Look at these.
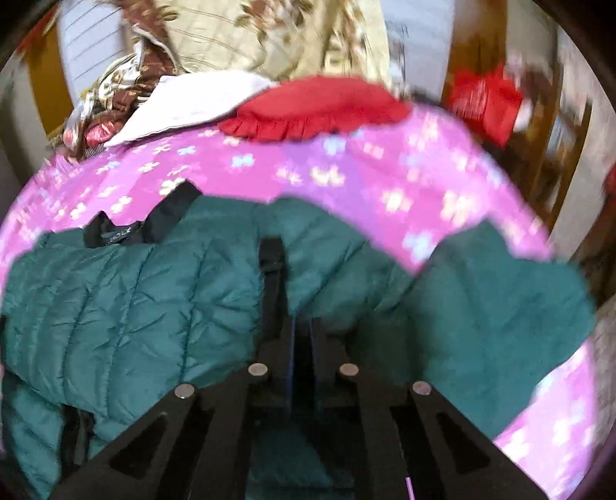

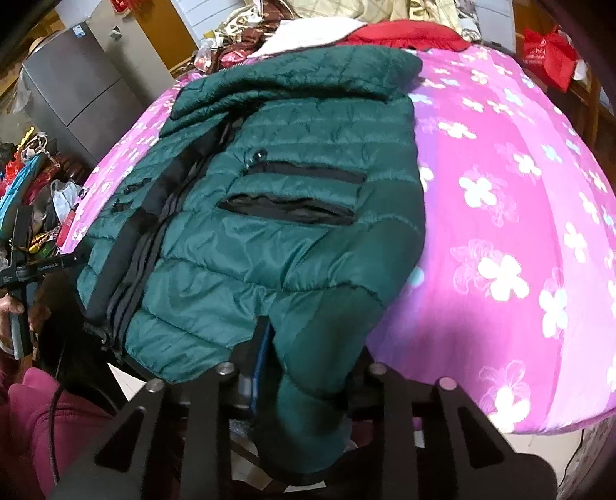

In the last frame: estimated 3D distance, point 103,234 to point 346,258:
30 cm
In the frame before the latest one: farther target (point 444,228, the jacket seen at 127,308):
point 444,228
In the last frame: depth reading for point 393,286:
10 cm
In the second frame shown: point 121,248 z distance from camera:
19 cm
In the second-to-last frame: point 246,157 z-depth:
33 cm
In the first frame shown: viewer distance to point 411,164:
32 cm
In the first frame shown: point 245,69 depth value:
56 cm
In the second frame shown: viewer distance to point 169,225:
19 cm
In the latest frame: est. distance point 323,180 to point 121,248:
20 cm
